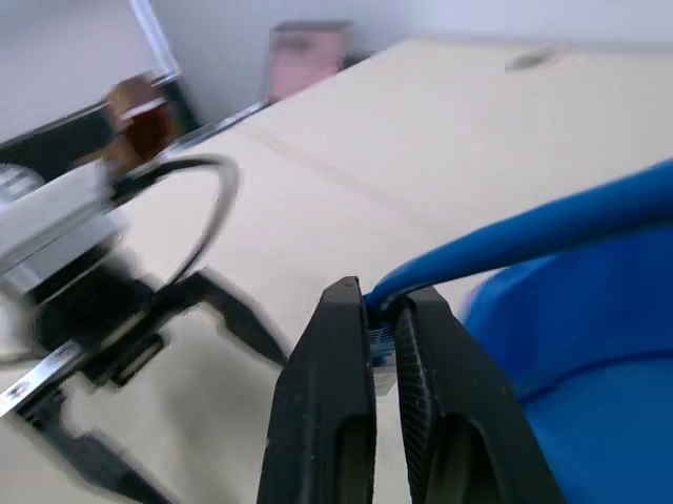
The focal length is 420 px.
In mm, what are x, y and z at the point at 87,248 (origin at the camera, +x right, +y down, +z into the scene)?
(-89, -2, 150)

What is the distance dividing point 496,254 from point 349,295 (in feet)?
0.099

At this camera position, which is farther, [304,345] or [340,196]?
[340,196]

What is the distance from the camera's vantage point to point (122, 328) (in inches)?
7.15

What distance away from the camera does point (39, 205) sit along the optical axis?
13.8cm

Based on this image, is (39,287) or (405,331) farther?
(39,287)

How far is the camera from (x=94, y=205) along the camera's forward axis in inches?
5.66

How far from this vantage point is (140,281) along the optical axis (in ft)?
0.647

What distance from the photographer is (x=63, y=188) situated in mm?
141

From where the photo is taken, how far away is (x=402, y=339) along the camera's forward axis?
7.8cm

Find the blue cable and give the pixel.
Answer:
(527, 233)

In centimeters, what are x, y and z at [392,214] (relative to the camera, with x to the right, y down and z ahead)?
(5.6, -3.6, 38.3)

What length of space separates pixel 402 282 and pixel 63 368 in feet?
0.520

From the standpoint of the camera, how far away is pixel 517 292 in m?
0.191

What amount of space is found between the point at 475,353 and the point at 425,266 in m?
0.017

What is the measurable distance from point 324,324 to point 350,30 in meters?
0.932

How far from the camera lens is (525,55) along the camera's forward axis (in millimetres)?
592
